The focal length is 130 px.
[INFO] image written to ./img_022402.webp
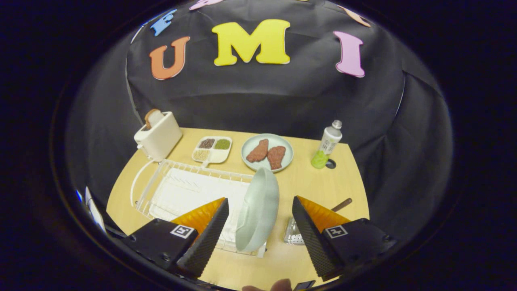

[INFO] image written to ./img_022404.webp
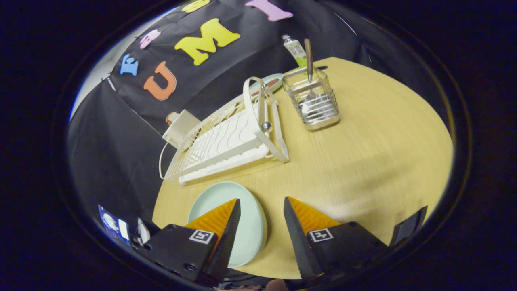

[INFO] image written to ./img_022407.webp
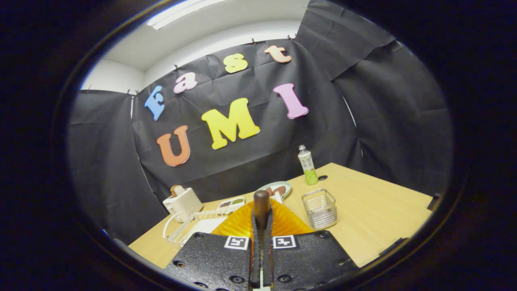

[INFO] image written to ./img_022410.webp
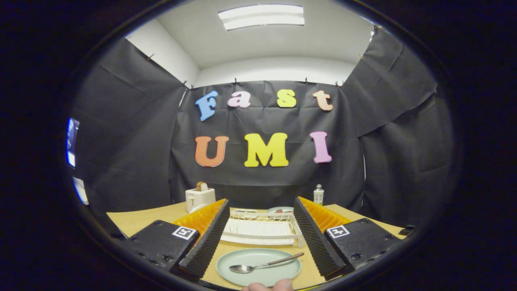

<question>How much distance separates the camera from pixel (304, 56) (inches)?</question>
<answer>Pixel (304, 56) is at a depth of 60.9 inches.</answer>
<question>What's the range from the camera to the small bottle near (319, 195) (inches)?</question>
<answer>From where the picture was taken, the small bottle near (319, 195) is about 24.3 inches away.</answer>
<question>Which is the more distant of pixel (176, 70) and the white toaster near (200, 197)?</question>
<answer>Of pixel (176, 70) and the white toaster near (200, 197), the one with the larger depth is pixel (176, 70).</answer>
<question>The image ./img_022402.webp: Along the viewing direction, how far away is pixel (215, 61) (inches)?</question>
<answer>Measured from the camera, pixel (215, 61) is 17.1 inches away.</answer>
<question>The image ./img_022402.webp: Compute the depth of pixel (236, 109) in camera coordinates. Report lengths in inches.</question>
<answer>From the lens, pixel (236, 109) is about 25.1 inches away.</answer>
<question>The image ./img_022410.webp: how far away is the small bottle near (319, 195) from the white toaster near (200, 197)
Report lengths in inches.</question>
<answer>A string stretched from the white toaster near (200, 197) to the small bottle near (319, 195) would measure 25.0 inches.</answer>
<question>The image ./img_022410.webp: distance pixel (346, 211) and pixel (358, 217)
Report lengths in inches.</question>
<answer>The straight-line distance between pixel (346, 211) and pixel (358, 217) is 5.9 inches.</answer>
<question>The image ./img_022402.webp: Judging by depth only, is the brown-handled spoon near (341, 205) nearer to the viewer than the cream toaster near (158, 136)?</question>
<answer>yes</answer>
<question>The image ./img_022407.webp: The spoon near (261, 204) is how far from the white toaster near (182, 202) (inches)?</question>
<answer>Between the white toaster near (182, 202) and the spoon near (261, 204), the distance is 23.3 inches.</answer>
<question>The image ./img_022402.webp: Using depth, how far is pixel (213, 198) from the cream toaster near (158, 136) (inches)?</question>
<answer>The real-world distance between pixel (213, 198) and the cream toaster near (158, 136) is approximately 14.3 inches.</answer>
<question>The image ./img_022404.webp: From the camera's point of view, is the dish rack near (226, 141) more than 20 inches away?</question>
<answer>no</answer>
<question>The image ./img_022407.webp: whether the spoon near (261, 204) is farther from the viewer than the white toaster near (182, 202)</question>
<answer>no</answer>
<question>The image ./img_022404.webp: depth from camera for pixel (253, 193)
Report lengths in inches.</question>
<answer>The distance between the lens and pixel (253, 193) is 8.3 inches.</answer>
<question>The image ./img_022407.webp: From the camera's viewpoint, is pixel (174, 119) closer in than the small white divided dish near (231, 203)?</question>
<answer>no</answer>
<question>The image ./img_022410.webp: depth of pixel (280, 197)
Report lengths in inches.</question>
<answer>From where the picture was taken, pixel (280, 197) is about 35.5 inches away.</answer>
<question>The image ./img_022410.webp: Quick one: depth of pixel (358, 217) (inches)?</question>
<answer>The range from the camera to pixel (358, 217) is 15.4 inches.</answer>
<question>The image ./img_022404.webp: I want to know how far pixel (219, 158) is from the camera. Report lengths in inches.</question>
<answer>The range from the camera to pixel (219, 158) is 8.4 inches.</answer>
